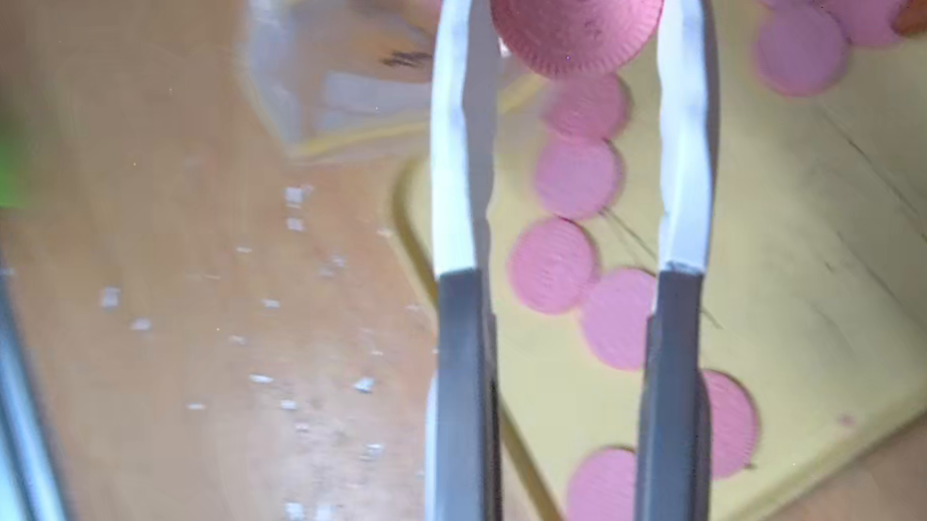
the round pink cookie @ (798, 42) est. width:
1.7 in
